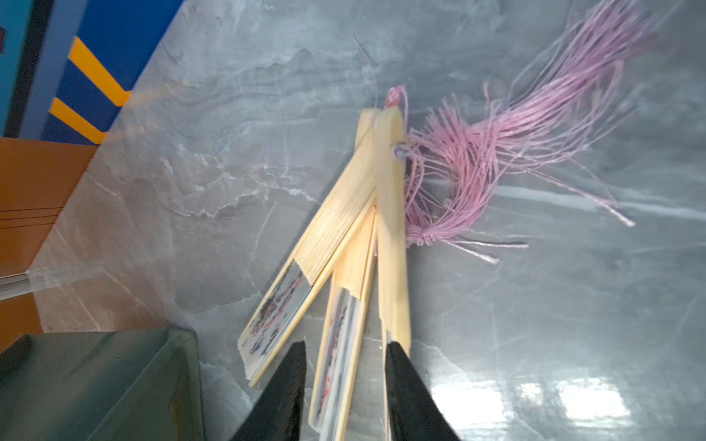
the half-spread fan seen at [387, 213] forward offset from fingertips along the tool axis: 6 cm
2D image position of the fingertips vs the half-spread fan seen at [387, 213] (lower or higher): lower
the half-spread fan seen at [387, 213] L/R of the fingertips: right
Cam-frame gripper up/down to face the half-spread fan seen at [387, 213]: up
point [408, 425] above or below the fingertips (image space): below
